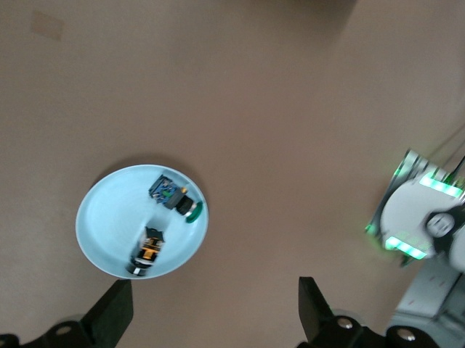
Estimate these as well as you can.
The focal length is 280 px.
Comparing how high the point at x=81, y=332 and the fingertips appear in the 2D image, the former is lower.
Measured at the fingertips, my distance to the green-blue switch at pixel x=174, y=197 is 10 inches.
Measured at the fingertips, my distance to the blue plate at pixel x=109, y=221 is 12 inches.
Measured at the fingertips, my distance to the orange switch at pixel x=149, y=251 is 11 inches.
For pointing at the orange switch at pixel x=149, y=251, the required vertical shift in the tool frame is down.
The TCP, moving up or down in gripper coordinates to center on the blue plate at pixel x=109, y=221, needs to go 1 inch down.
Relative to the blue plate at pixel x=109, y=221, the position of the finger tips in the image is lower.
